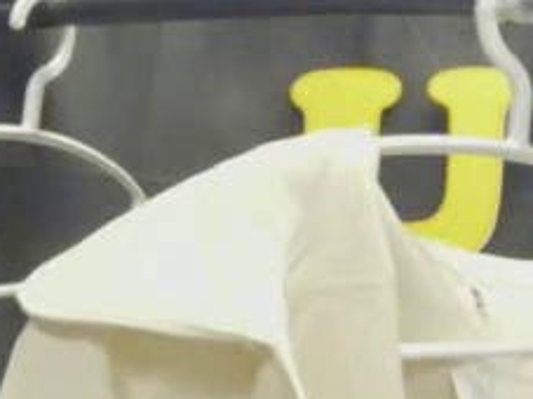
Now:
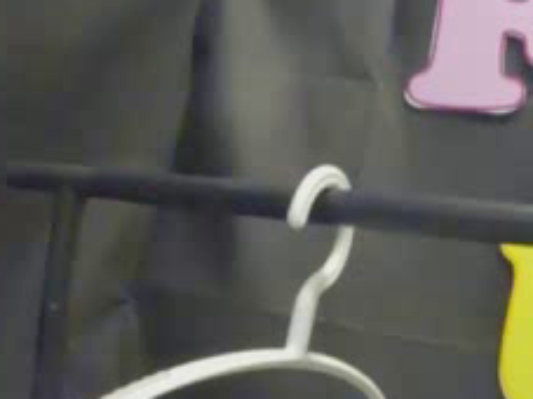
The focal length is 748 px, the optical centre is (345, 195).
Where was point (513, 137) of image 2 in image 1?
[295, 3]
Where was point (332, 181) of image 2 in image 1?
out of view
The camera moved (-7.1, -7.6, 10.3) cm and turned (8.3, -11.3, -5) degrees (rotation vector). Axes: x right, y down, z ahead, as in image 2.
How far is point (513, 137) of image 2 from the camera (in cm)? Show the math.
Match in image 1: (295, 3)
Lens distortion: too large to triangulate
Depth by eye ≈ 109.3 cm
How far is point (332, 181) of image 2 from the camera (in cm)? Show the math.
Match in image 1: out of view, so can't triangulate
Depth by eye ≈ 35.1 cm
